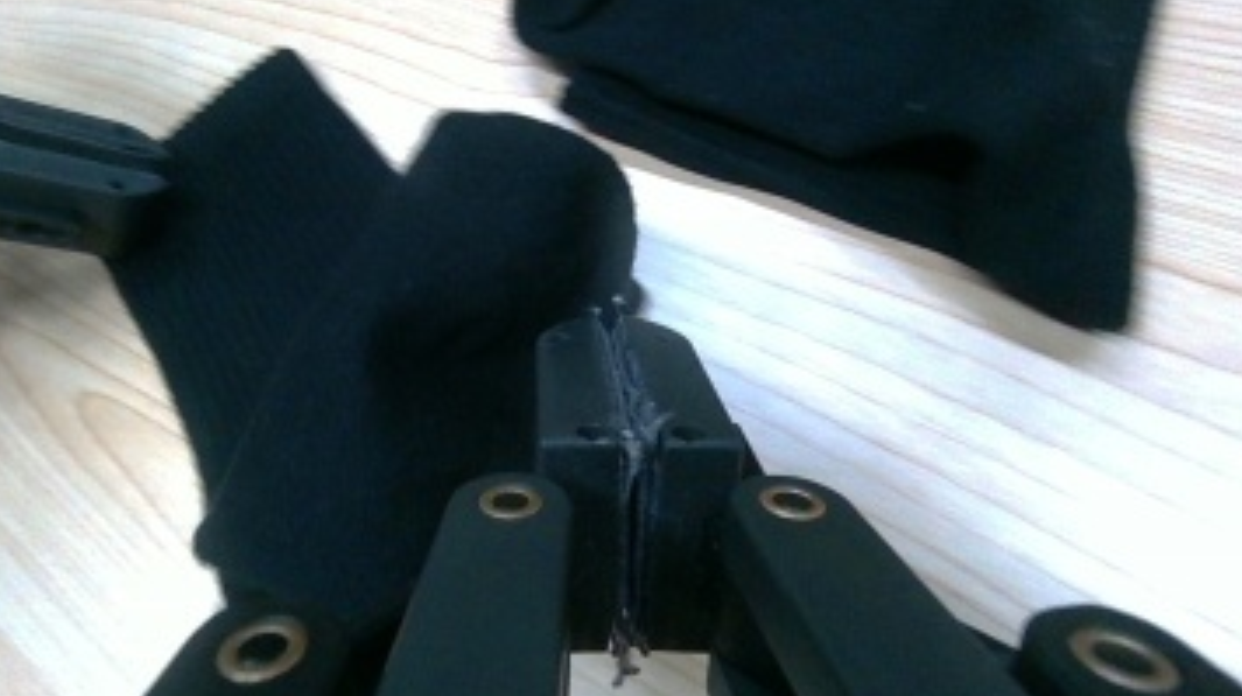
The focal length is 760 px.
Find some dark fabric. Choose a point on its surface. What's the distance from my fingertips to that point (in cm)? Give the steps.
Where the fingertips would meet: pixel (590, 393), depth ~ 11.2 cm
Dark fabric: pixel (883, 75), depth ~ 15.0 cm
Forward = object depth - fingertip depth = 15.0 - 11.2 = 3.8 cm
Right of the fingertips ~ 6.1 cm
Down from the fingertips ~ -6.1 cm
Total distance = sqrt(forward**2 + right**2 + down**2) = sqrt(3.8**2 + 6.1**2 + (-6.1)**2) = 9.4 cm
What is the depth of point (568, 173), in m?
0.15
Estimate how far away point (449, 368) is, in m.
0.15
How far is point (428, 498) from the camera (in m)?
0.14
